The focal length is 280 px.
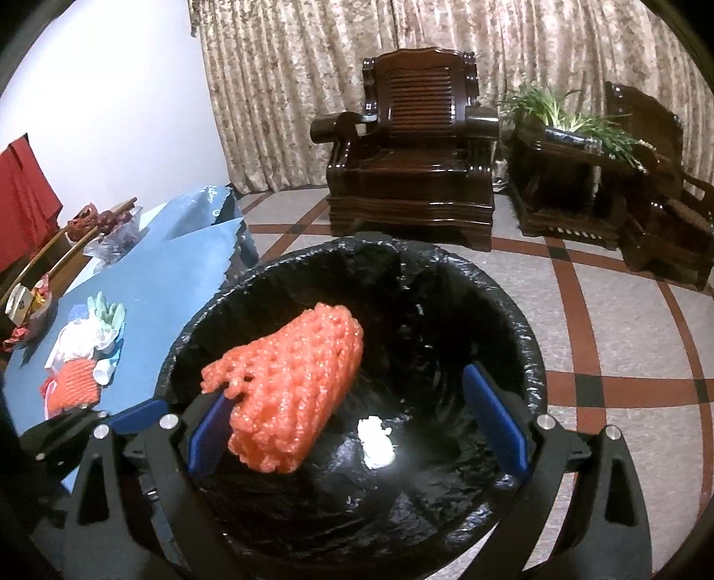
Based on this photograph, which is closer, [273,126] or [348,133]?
[348,133]

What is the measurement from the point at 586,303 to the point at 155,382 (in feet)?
4.074

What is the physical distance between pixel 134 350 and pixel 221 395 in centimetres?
34.3

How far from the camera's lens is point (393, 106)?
1377mm

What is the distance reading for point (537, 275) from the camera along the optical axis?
948 millimetres

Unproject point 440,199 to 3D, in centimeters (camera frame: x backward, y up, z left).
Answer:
(-109.3, 39.7, -35.3)

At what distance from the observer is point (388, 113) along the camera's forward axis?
140.6cm

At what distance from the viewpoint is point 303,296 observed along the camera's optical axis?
0.332 metres

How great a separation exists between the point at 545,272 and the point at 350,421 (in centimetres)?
100.3

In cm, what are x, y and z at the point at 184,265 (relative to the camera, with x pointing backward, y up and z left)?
(-43.5, 5.0, 32.5)

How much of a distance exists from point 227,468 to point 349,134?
1344mm

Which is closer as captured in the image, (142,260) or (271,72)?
(142,260)

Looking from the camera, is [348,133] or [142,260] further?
[348,133]

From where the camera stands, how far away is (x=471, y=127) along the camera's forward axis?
0.832 metres

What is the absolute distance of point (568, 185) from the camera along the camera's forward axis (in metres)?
1.054

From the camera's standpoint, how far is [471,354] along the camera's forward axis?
0.845ft

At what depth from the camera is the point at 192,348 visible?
0.246 meters

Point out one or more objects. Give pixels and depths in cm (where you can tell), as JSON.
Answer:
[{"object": "orange foam net", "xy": [295, 393]}, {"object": "blue tablecloth", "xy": [170, 286], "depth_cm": 39.3}, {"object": "black bag", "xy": [513, 339], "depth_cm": 18.7}, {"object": "white crumpled scrap", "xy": [375, 442], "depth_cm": 38.5}, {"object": "plant", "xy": [553, 114], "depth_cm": 85.2}]
